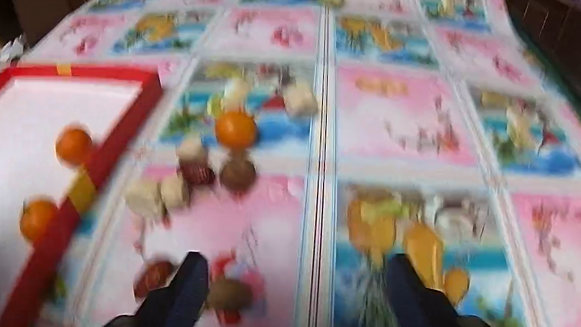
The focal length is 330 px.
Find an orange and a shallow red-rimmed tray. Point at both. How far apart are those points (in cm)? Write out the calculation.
Orange: at (234, 127), depth ≈ 23.5 cm
Shallow red-rimmed tray: at (9, 143), depth ≈ 24.4 cm
Difference in the image plane ≈ 24.7 cm
Depth difference = 24.4 - 23.5 = 0.9 cm
Total distance = √(difference in the image plane² + depth difference²) = √(24.7² + 0.9²) = 24.7 cm
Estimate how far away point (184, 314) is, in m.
0.09
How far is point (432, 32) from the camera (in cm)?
41.0
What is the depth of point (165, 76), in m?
0.32
